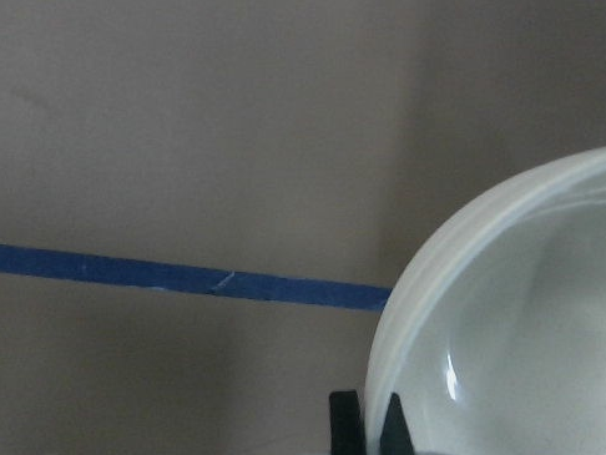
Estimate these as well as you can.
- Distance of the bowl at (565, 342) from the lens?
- 22.2cm.
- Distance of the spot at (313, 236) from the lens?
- 21.2cm.
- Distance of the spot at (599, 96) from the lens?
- 21.3cm.
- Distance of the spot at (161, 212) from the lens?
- 20.4cm.
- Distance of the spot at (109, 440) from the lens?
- 22.0cm.
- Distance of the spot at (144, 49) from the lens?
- 19.2cm.
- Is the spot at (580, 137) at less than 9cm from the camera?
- No.
